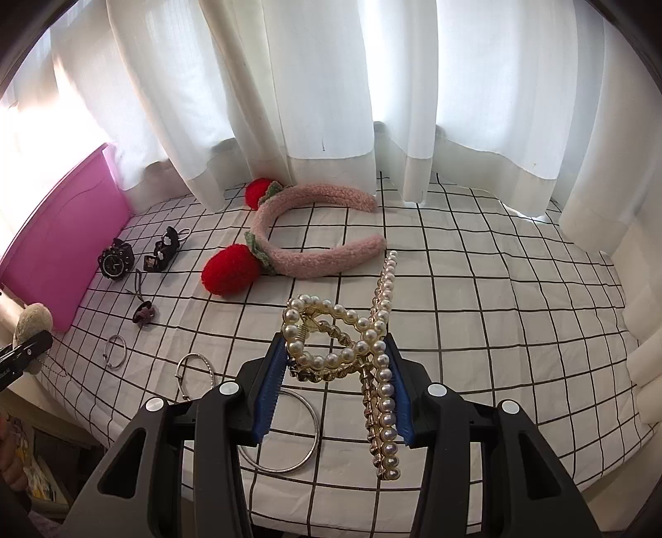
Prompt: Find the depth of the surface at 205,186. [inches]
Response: Around 13.0 inches

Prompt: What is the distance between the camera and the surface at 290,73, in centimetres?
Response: Around 19.9 centimetres

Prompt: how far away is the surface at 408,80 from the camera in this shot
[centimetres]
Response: Around 20.0 centimetres

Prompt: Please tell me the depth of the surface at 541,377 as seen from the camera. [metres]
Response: Around 0.165 metres

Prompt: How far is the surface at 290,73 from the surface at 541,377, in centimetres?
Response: Around 39.3 centimetres

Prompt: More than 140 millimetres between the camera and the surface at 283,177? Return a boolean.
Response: True

